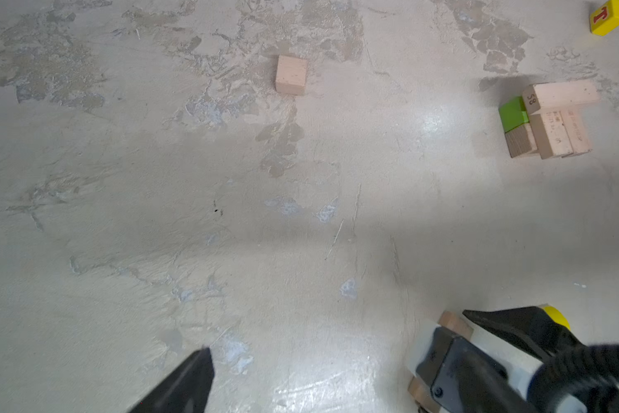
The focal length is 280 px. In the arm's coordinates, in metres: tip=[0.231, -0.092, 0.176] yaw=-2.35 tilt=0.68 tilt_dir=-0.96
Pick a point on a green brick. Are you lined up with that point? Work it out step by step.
Green brick: at (512, 113)
Spot straight below the gripper: (305, 276)
Gap right in the picture: about 0.231 m
Gap up in the picture: about 0.161 m
Picture right, in the arm's axes = (cos(yaw), sin(yaw)) = (cos(-2.35), sin(-2.35)) = (-0.703, -0.711)
Picture up, in the arm's axes = (-sin(yaw), cos(yaw)) = (0.711, -0.703)
Move = gap right * picture right + gap up * picture up = 0.231 * (-0.703, -0.711) + 0.161 * (0.711, -0.703) = (-0.048, -0.277) m
Goal = tip + move = (0.231, -0.092) + (-0.048, -0.277) = (0.183, -0.369) m
Distance to move = sqrt((-0.048)^2 + (-0.277)^2) = 0.281 m
Lined up (within 0.02 m)? 0.281 >= 0.02, so no
